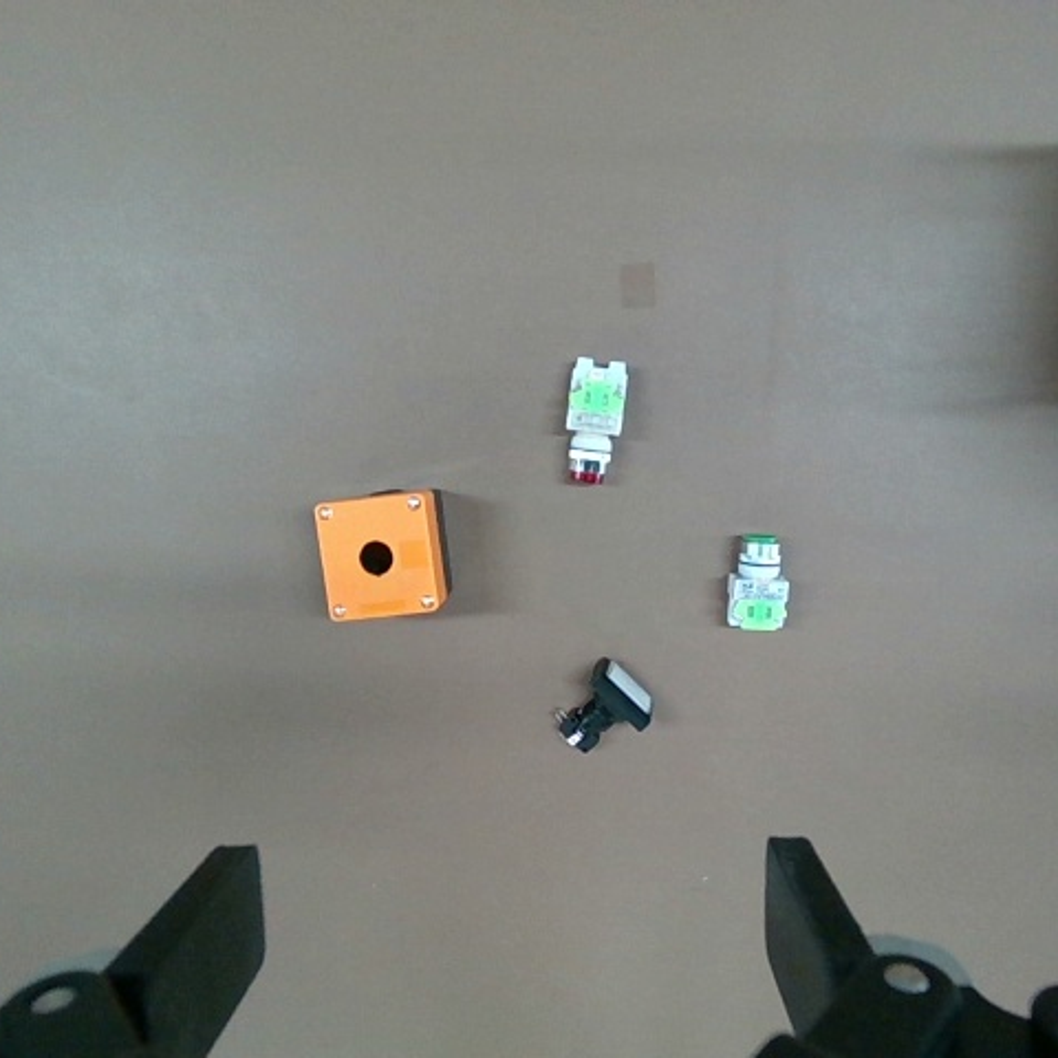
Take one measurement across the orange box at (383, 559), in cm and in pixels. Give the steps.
Actual span ≈ 7.7 cm
Edges: (376, 496), (390, 616)
Apparent span = √((390 - 376)² + (616 - 496)²) = 121 px
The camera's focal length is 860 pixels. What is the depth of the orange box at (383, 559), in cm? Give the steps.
Depth = focal length × actual span / apparent span = 860 × 7.7 / 121 = 54.7 cm
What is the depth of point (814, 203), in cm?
57.4
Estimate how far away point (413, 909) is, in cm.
63.9
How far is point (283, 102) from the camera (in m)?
0.569
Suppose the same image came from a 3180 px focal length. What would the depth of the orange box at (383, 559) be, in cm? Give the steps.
Depth = focal length × actual span / apparent span = 3180 × 7.7 / 121 = 202.4 cm
